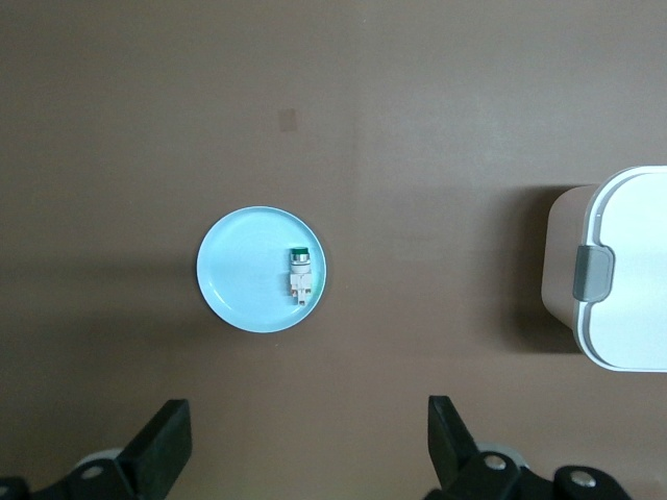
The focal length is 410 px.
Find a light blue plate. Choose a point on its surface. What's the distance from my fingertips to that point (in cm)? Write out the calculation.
Where the fingertips would meet: pixel (311, 407), depth ≈ 16.4 cm
Light blue plate: pixel (244, 250), depth ≈ 58.7 cm
Ahead = object depth - fingertip depth = 58.7 - 16.4 = 42.3 cm
Right of the fingertips ≈ -12.4 cm
Down from the fingertips ≈ -6.8 cm
Total distance = √(ahead² + right² + down²) = √(42.3² + (-12.4)² + (-6.8)²) = 44.6 cm
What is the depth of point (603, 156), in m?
0.58
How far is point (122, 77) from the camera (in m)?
0.55
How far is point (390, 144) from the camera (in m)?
0.57
